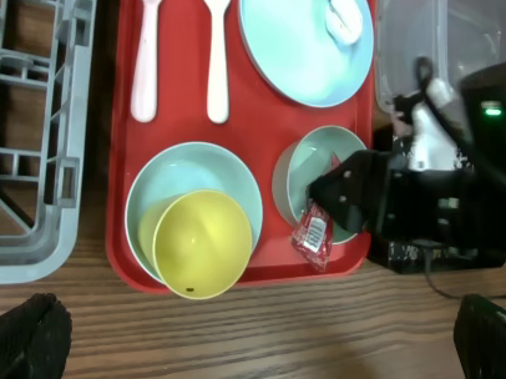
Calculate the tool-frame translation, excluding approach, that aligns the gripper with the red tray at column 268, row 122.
Right 0.6 centimetres, down 6.7 centimetres.
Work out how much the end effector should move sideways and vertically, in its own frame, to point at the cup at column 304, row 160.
Right 4.5 centimetres, down 10.8 centimetres.
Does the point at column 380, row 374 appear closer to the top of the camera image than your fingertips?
No.
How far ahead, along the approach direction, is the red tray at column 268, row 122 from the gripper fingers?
Roughly 32.9 centimetres.
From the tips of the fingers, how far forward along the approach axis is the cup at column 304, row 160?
Roughly 32.5 centimetres.
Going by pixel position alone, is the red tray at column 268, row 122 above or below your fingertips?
Above.
